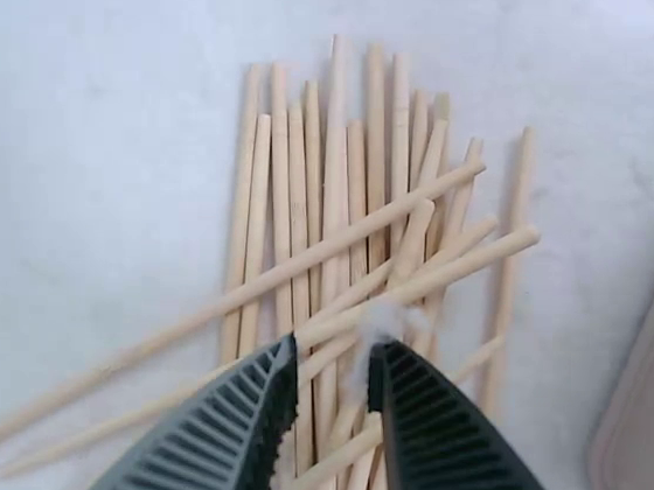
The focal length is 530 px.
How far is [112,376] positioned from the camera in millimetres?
178

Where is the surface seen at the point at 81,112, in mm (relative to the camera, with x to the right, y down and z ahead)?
(-84, -45, 183)

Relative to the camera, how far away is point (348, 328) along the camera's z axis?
0.163 m

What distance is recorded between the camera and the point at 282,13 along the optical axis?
0.594 feet

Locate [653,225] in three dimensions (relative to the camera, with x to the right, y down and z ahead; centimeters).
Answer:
(10.6, -0.6, 17.2)

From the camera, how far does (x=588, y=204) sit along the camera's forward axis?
17.3 cm

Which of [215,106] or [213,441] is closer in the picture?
[213,441]

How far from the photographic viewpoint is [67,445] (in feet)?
0.579

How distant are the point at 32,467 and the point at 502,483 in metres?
0.164

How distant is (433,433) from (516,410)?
8.8 cm

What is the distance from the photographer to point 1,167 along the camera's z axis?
0.604 feet

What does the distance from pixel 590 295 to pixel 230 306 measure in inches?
4.62

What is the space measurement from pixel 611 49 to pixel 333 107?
93 millimetres

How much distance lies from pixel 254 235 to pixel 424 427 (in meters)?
0.094

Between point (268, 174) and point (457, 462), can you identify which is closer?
point (457, 462)

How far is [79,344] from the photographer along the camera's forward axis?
0.589ft

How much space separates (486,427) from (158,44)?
0.160 meters

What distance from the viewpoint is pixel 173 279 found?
17.9 cm

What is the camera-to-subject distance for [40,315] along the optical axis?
181 millimetres

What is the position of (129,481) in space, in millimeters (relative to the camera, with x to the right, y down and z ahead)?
(-32, 38, 85)

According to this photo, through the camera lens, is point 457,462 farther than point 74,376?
No
